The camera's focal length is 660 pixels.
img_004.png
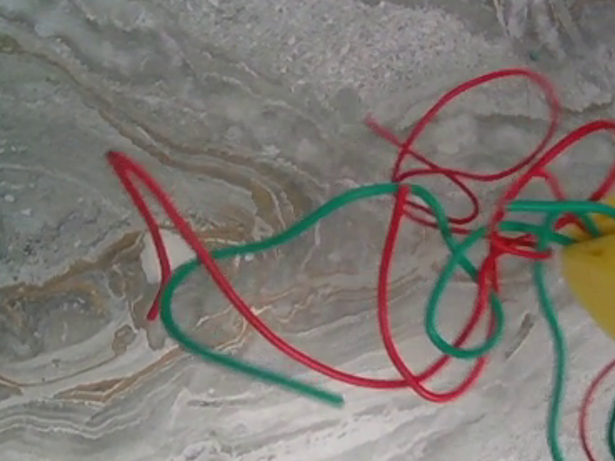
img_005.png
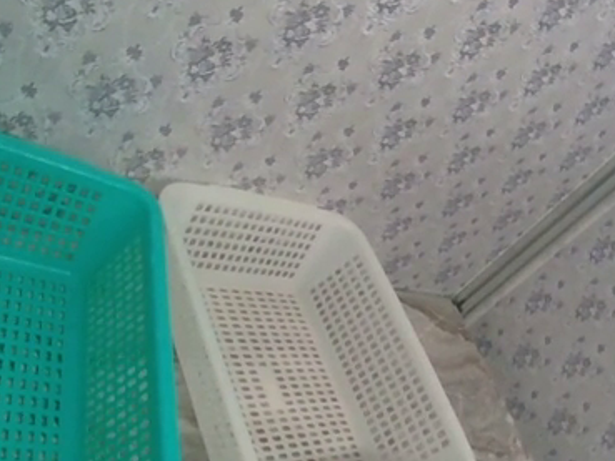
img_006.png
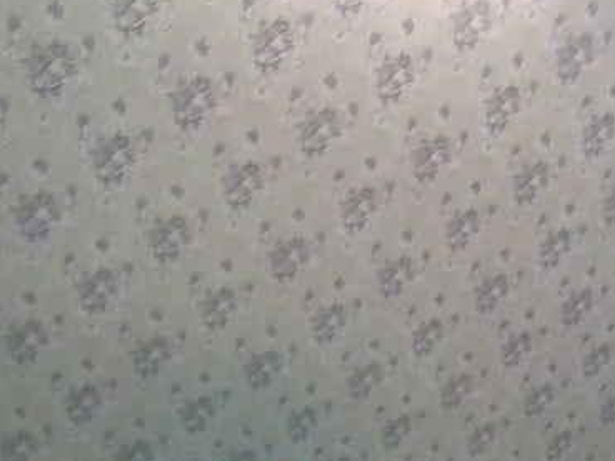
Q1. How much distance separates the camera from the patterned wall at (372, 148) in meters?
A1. The range from the camera to the patterned wall at (372, 148) is 0.642 metres.

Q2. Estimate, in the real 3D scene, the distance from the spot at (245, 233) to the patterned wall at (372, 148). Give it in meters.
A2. The spot at (245, 233) and the patterned wall at (372, 148) sit about 0.148 metres from each other.

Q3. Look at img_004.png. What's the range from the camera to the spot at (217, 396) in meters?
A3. The camera is separated from the spot at (217, 396) by 0.233 metres.

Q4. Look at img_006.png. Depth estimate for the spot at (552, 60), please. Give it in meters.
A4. The camera is separated from the spot at (552, 60) by 0.639 metres.

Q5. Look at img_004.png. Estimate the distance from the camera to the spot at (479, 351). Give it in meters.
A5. The spot at (479, 351) is at a depth of 0.263 metres.

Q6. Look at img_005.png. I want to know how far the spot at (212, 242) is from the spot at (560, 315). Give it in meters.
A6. Measured point to point, the spot at (212, 242) and the spot at (560, 315) are 0.546 metres apart.

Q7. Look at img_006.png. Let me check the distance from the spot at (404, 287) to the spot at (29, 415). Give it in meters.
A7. Going straight from the spot at (404, 287) to the spot at (29, 415) covers 0.407 metres.

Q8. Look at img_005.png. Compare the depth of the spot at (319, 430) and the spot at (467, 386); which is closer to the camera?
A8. Of the spot at (319, 430) and the spot at (467, 386), the camera is closer to the spot at (319, 430).

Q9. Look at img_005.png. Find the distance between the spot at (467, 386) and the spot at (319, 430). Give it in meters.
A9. The distance separating the spot at (467, 386) and the spot at (319, 430) is roughly 0.302 metres.

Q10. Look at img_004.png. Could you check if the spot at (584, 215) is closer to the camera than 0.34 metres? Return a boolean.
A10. True

